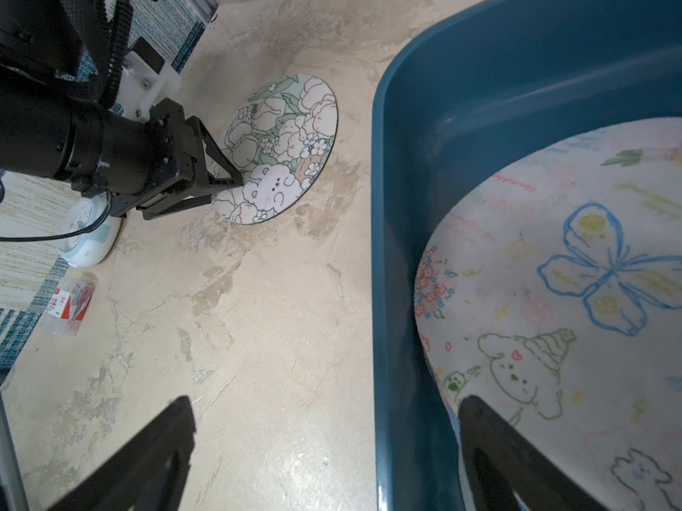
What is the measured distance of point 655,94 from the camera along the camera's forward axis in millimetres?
190

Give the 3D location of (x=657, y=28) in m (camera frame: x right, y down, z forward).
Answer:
(0.190, -0.127, 0.182)

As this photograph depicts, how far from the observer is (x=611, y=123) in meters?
0.195

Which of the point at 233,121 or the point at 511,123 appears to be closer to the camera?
the point at 511,123

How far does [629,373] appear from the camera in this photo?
129 millimetres

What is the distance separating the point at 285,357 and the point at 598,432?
193 millimetres

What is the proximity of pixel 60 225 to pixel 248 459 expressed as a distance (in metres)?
0.532

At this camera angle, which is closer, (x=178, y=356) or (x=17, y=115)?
(x=17, y=115)

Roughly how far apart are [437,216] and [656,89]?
5.82 inches

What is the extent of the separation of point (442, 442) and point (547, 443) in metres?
0.056

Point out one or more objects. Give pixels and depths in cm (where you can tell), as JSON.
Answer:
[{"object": "pale-blue clock", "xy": [88, 239]}, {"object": "teal storage box", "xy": [410, 132], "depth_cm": 21.6}]

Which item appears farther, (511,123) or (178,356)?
(178,356)

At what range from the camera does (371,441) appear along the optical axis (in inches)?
7.77

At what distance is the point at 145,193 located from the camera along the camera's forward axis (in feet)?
0.791

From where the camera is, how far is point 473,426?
8.9cm

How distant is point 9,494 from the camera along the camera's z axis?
1.091 ft

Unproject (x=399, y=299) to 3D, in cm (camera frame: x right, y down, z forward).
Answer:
(3.2, 2.3, 16.2)

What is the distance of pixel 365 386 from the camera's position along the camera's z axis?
0.209 m
